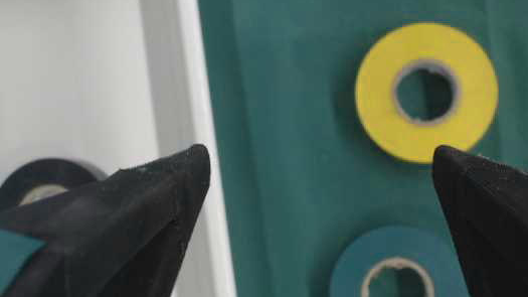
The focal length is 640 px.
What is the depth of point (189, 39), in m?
0.327
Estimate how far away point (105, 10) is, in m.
0.373
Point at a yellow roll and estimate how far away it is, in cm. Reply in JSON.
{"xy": [436, 48], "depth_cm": 34.2}
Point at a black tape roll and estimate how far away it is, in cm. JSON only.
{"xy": [41, 179], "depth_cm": 34.5}
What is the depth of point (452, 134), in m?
0.338
